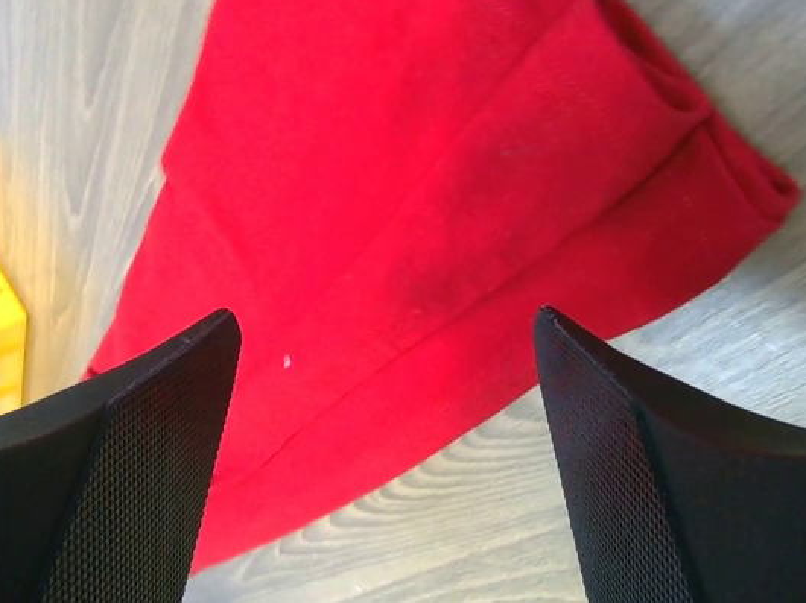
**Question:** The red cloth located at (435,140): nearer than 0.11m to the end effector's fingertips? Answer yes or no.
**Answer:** yes

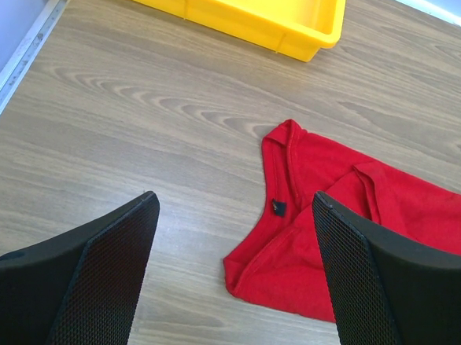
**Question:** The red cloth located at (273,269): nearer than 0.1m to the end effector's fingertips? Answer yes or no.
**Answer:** no

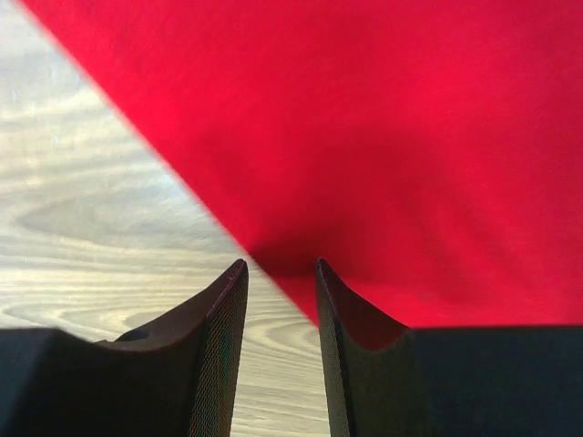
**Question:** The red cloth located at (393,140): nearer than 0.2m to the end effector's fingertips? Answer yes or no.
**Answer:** yes

